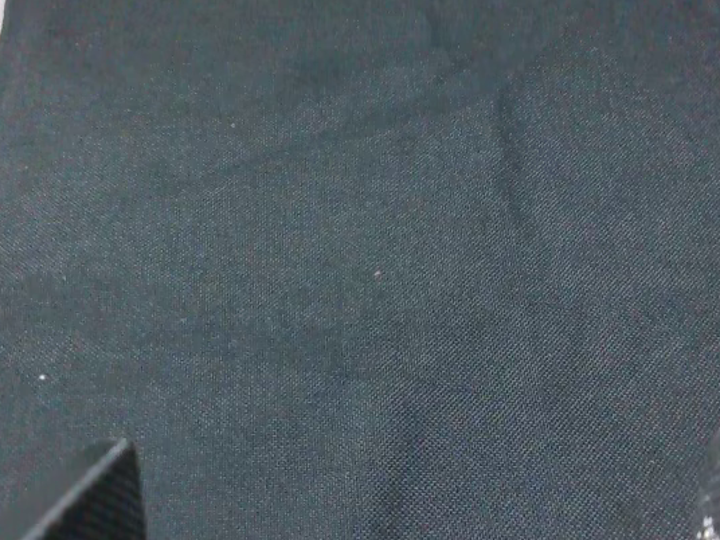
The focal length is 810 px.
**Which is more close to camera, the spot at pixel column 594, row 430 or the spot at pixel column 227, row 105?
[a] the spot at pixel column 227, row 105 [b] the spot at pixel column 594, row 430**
[b] the spot at pixel column 594, row 430

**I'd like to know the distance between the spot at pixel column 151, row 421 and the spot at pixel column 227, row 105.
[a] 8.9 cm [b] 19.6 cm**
[b] 19.6 cm

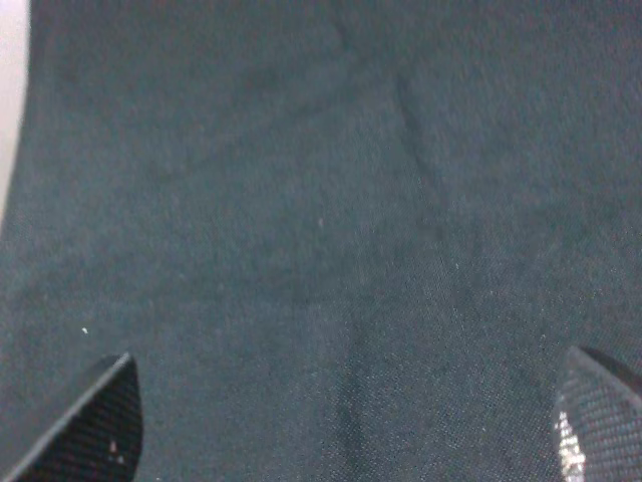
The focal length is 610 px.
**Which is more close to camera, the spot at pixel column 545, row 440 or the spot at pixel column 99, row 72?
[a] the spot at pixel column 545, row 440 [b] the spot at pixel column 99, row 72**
[a] the spot at pixel column 545, row 440

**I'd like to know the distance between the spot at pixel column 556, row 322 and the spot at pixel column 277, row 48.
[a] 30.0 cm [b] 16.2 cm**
[a] 30.0 cm

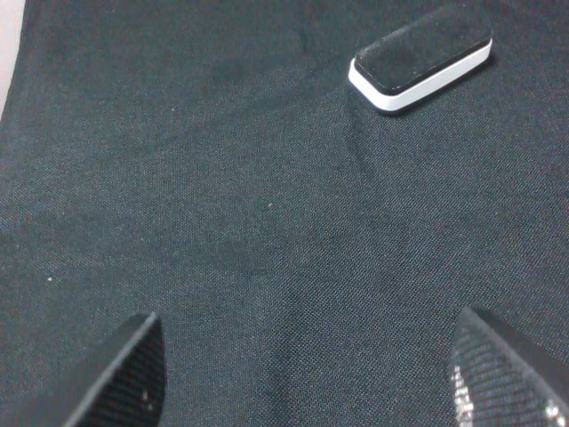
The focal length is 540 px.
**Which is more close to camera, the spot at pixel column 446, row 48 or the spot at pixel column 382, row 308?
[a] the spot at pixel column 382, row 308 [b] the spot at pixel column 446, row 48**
[a] the spot at pixel column 382, row 308

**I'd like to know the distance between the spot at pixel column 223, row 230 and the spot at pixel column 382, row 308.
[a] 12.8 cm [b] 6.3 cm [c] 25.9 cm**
[a] 12.8 cm

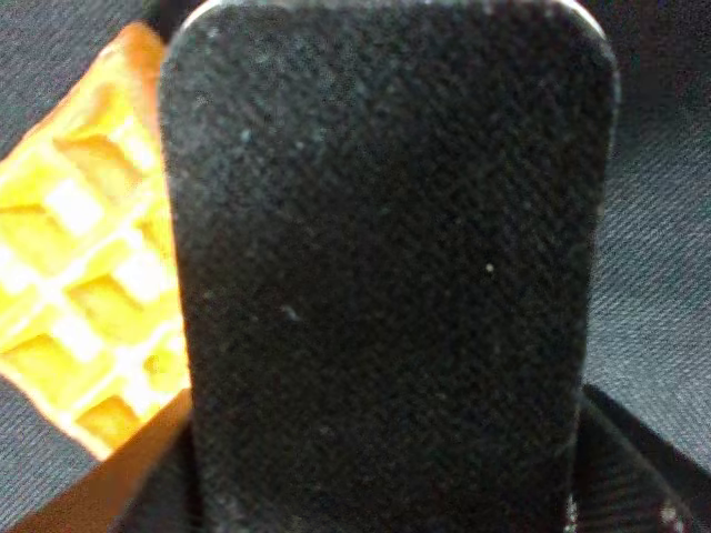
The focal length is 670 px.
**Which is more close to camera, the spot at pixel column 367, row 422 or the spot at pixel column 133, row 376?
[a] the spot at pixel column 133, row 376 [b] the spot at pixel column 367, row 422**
[b] the spot at pixel column 367, row 422

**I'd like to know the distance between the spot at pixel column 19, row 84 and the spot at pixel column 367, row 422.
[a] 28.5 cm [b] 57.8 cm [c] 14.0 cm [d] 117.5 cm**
[c] 14.0 cm

